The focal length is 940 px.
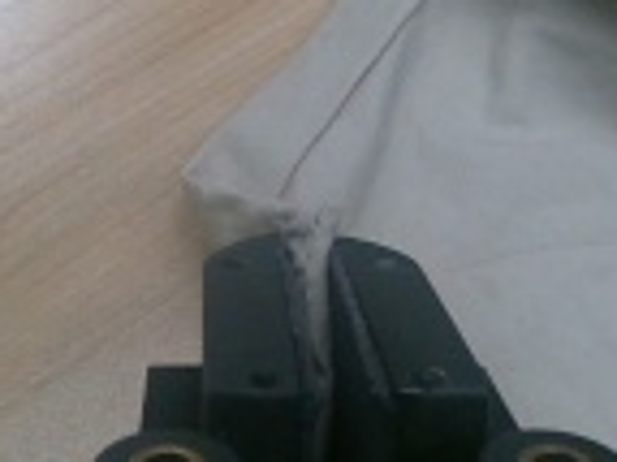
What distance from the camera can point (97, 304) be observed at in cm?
11.7

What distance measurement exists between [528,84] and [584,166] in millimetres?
15

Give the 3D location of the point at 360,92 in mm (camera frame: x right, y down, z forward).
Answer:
(6, -18, 125)

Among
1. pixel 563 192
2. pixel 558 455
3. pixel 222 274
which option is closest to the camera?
pixel 558 455

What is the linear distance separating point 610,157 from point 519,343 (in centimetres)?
3.3

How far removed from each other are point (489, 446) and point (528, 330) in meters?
0.030

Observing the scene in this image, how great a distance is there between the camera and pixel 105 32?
144 millimetres

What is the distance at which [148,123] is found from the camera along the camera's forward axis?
0.440 feet

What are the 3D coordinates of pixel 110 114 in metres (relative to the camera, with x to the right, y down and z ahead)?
(-0.029, -0.017, 0.135)

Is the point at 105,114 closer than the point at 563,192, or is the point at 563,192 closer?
the point at 563,192

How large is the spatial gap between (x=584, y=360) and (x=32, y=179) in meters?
0.075

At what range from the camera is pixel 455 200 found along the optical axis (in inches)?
4.47

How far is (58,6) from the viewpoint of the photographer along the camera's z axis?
0.481ft

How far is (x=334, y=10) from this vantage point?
14.3cm

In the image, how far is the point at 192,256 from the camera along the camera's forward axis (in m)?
0.118

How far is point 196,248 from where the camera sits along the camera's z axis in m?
0.117

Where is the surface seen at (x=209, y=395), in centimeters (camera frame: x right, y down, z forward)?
(-0.8, 1.3, 7.3)

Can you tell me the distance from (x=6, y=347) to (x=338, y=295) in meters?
0.046

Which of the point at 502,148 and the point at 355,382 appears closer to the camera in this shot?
the point at 355,382

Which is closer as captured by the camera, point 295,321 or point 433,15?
point 295,321

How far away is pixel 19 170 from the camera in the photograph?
0.420 feet

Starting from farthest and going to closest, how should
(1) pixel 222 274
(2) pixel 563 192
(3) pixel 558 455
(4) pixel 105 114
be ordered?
1. (4) pixel 105 114
2. (2) pixel 563 192
3. (1) pixel 222 274
4. (3) pixel 558 455
